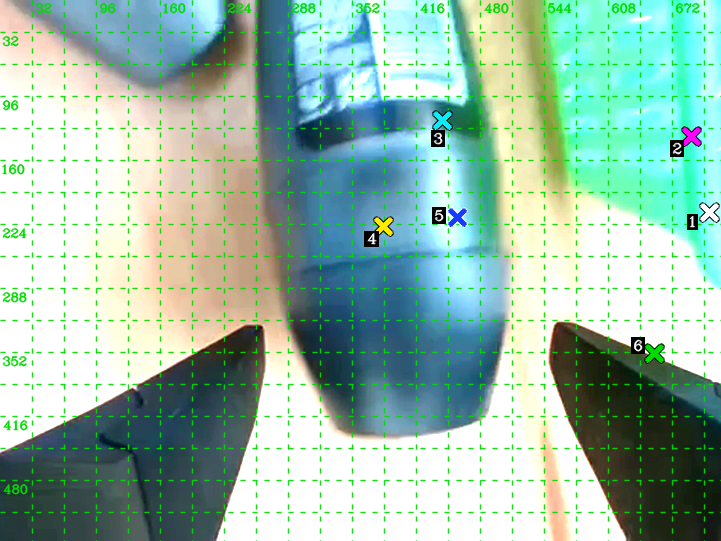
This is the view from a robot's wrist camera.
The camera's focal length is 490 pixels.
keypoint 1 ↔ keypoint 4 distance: 47 mm
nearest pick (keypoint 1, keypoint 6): keypoint 1
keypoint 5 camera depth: 79 mm
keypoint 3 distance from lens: 78 mm
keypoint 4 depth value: 77 mm
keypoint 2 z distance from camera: 65 mm
